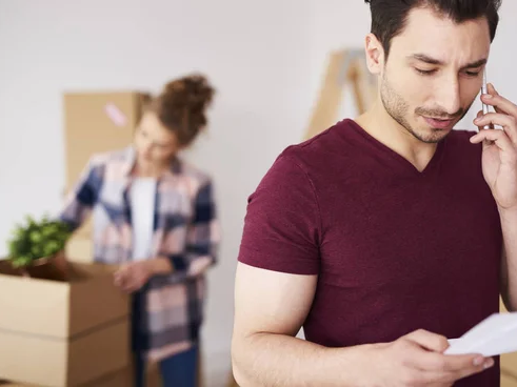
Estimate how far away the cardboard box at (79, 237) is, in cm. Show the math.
Endpoints: (89, 216), (89, 263)
Real size ≈ 19.1 cm
Size in the image = 263 − 216 = 47 px
Focal length ≈ 720 px
Distance from the camera = focal length × real size / size in the image = 720 × 19.1 / 47 = 292.6 cm
